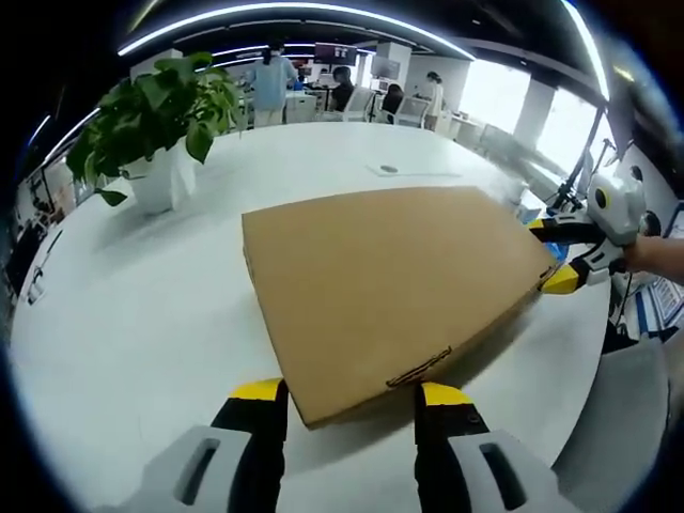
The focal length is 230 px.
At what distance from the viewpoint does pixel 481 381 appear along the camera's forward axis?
0.599ft

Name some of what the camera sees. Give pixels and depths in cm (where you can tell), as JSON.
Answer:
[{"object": "white table", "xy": [138, 321]}, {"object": "shoe box", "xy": [390, 283], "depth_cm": 12.3}]

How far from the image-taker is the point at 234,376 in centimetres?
16.4

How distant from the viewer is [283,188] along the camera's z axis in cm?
36.8

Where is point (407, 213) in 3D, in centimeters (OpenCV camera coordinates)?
(4.4, -5.2, 17.1)

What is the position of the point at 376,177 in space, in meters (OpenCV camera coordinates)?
(0.050, -0.209, 0.435)

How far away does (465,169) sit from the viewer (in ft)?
1.97

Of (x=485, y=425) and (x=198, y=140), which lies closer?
(x=485, y=425)

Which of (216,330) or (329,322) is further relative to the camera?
(216,330)

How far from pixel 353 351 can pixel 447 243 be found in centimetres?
10.7

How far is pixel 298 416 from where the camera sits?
0.15 metres

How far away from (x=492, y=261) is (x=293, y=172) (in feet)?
1.33

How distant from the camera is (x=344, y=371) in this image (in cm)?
9.0

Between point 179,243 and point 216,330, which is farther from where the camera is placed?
point 179,243

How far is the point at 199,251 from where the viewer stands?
0.822 ft

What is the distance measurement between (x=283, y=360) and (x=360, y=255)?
0.243 feet

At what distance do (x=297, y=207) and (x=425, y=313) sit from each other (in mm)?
117

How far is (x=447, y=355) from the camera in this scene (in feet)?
0.33
